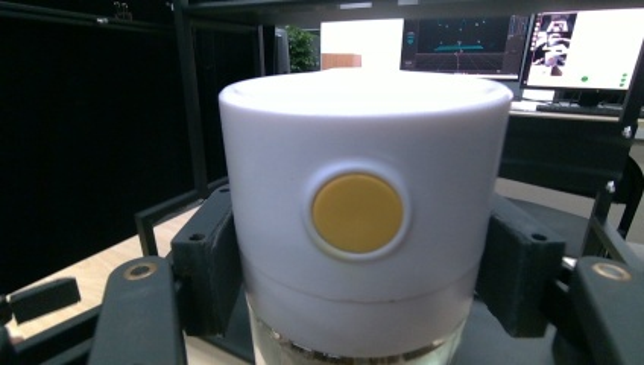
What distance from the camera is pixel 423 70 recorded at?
182.8 centimetres

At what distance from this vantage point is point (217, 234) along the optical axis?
0.243ft

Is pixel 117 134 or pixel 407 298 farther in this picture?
pixel 117 134

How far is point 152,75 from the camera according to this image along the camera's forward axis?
1410 millimetres

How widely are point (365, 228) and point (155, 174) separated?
164.7 centimetres

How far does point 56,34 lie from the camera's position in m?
1.062

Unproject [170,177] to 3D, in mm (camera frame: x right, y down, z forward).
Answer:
(-730, -24, 1594)

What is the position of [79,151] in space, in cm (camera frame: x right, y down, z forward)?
(-88.8, -11.3, 120.3)

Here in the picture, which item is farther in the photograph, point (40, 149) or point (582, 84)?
point (582, 84)

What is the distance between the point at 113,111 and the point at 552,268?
1522 millimetres

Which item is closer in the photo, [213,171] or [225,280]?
[225,280]

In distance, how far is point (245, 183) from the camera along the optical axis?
6.6 cm

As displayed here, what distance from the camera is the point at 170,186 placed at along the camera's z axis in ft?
5.260

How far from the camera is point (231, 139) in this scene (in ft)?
0.214

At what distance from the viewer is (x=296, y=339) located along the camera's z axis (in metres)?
0.069

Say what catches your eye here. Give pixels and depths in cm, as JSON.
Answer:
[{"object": "lid", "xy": [357, 213], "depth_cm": 5.7}]

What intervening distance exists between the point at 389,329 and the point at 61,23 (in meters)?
1.426

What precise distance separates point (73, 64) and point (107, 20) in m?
0.195
